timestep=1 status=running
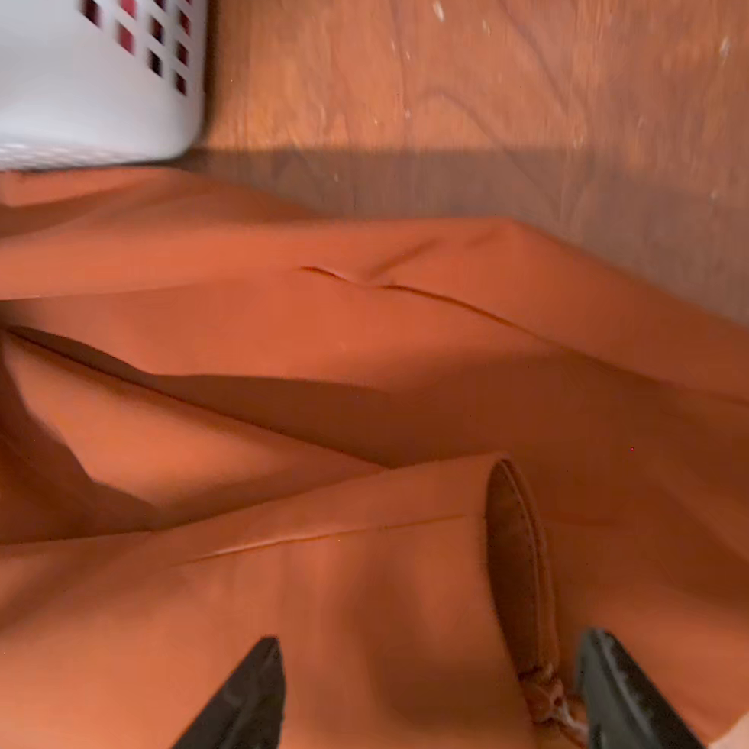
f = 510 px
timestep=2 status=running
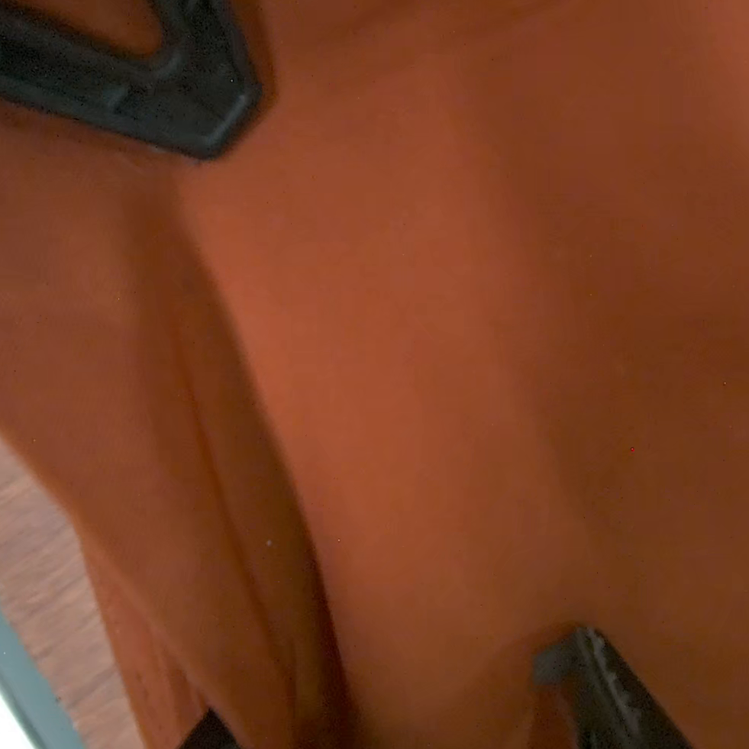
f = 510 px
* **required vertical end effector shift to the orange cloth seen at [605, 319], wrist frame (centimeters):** 5.6 up
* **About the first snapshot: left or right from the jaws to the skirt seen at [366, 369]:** left
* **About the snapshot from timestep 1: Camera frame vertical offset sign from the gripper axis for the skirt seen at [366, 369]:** up
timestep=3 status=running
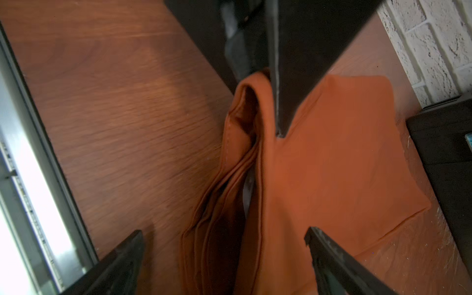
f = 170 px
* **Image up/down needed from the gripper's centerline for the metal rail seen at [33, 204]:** up
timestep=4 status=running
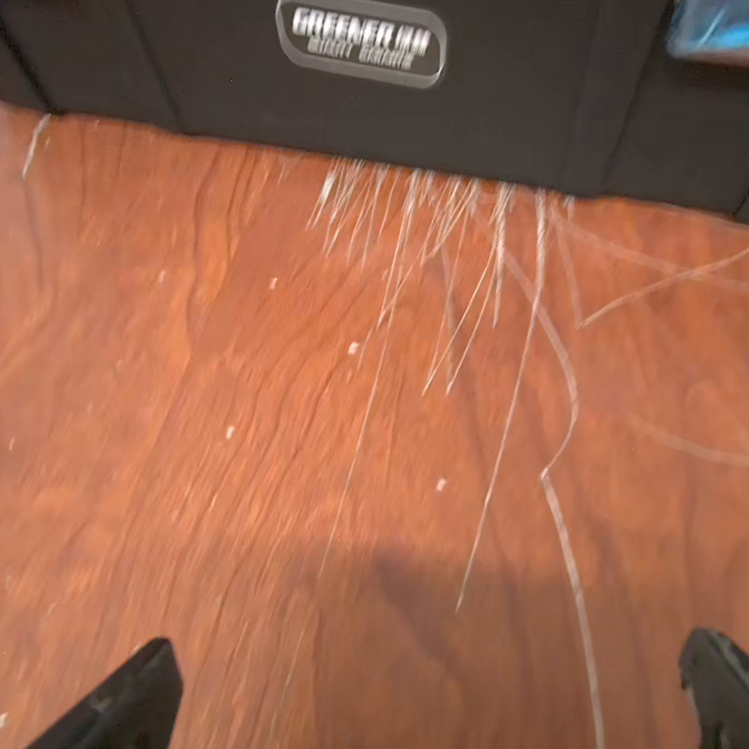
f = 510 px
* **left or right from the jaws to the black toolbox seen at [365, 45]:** left
